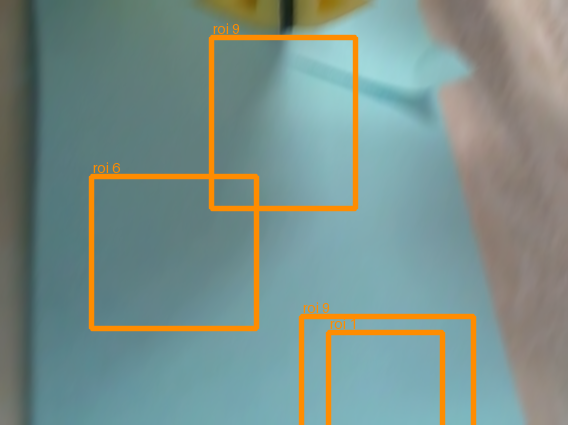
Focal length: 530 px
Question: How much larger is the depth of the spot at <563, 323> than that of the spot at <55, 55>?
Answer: about 10 centimeters

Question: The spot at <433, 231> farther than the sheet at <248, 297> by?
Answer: about 4 centimeters

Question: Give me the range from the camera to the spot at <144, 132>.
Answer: about 7 centimeters

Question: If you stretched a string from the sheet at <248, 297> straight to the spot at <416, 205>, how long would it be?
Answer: about 5 centimeters

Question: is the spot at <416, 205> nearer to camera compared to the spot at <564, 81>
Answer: yes

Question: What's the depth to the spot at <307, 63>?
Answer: about 10 centimeters

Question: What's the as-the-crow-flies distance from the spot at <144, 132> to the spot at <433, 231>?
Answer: about 7 centimeters

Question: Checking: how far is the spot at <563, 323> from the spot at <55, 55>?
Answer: about 16 centimeters

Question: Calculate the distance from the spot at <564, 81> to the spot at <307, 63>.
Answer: about 21 centimeters

